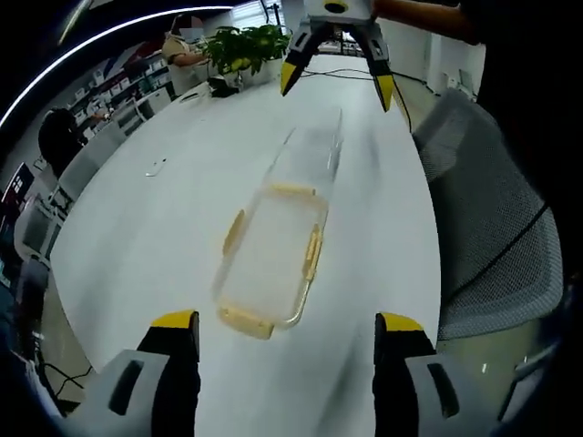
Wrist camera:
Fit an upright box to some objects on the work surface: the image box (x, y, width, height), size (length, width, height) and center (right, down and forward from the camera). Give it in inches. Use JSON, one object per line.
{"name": "clear plastic container", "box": [212, 110, 130, 230], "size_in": [18.1, 4.6, 1.1], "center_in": [0.4, -2.7, 11.4]}

